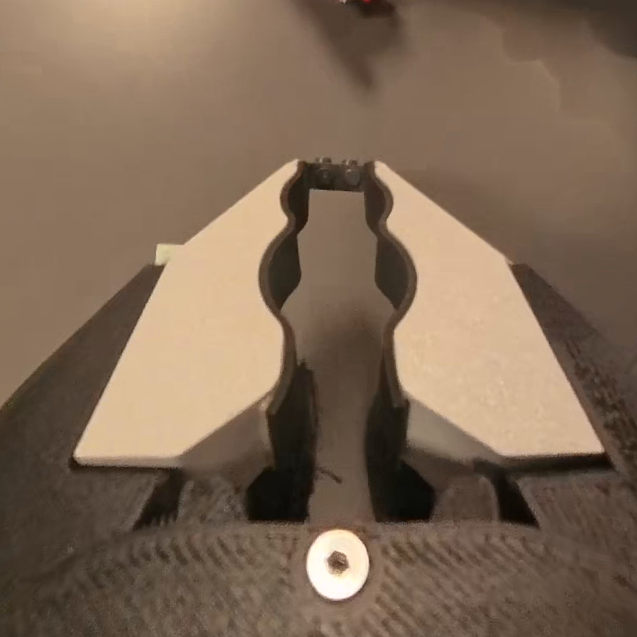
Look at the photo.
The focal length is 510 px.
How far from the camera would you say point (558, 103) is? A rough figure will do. That's 0.20 m.
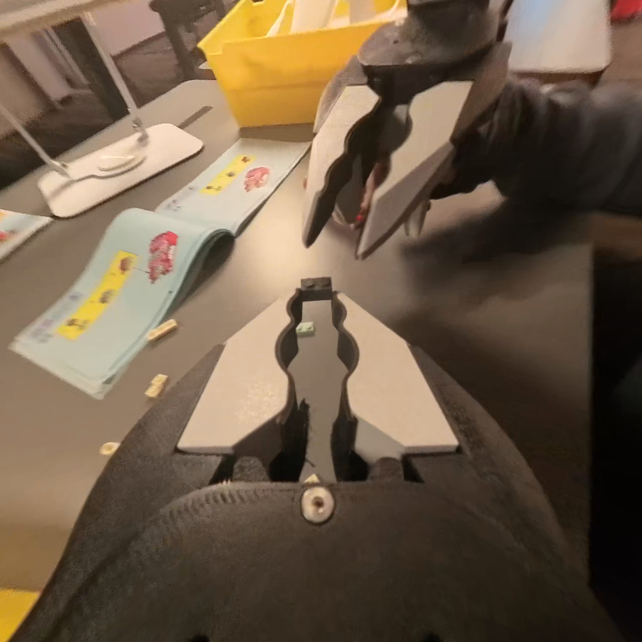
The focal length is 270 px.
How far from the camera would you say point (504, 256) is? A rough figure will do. That's 0.23 m.
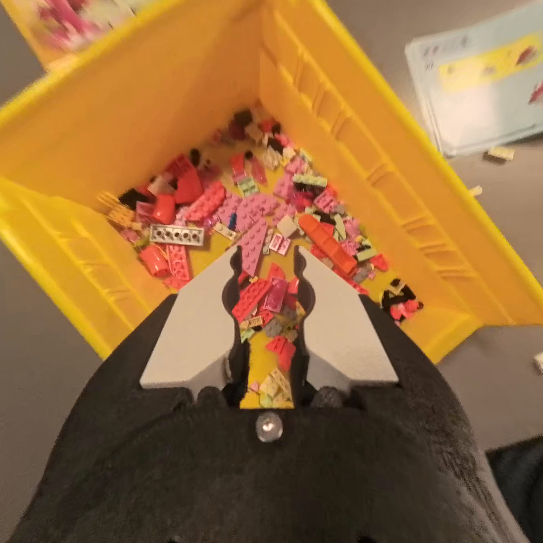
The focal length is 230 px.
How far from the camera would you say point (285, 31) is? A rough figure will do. That's 0.15 m.
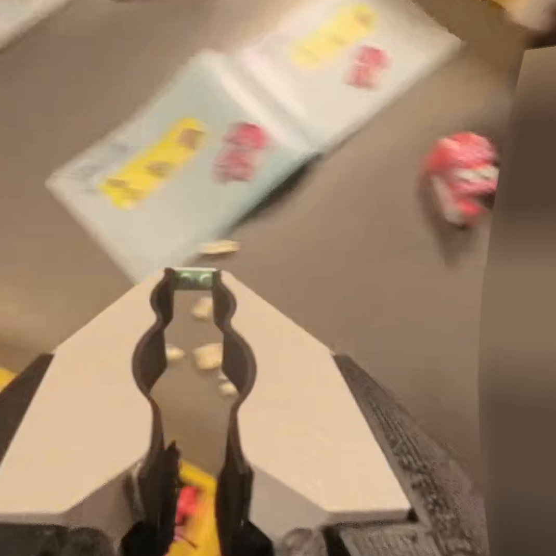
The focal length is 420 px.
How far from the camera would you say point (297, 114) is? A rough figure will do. That's 0.40 m.
